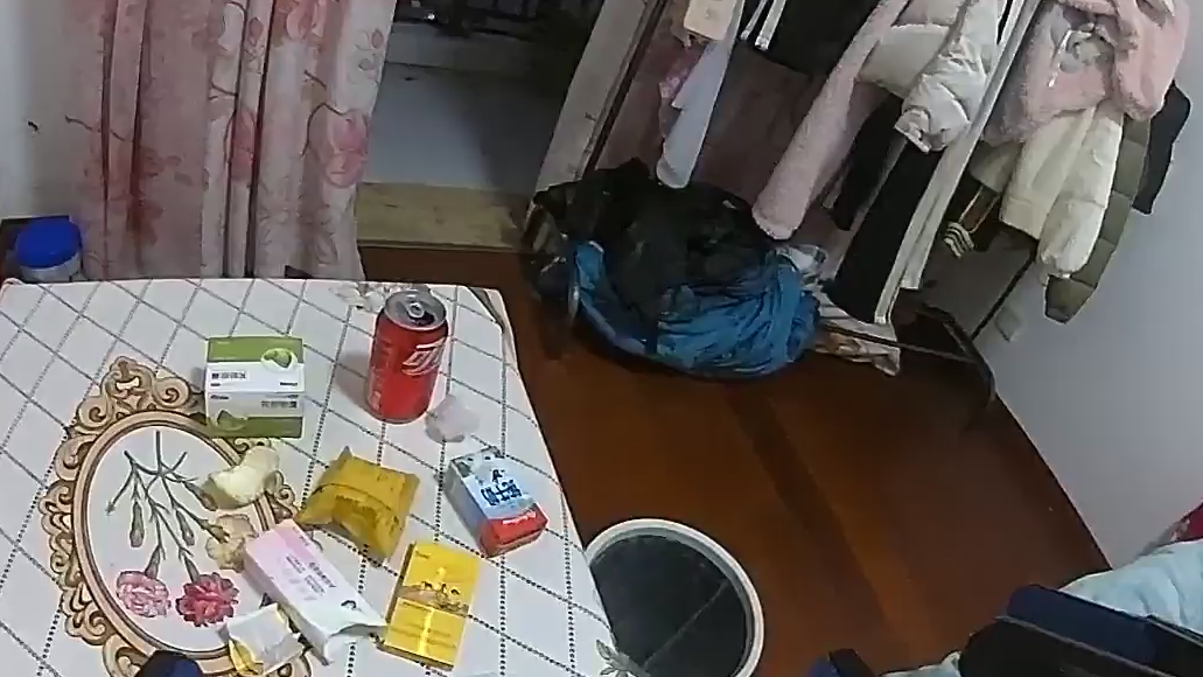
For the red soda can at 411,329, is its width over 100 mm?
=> no
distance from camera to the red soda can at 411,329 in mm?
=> 565 mm
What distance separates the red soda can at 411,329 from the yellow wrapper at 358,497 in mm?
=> 140 mm
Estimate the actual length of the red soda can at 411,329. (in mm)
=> 115 mm
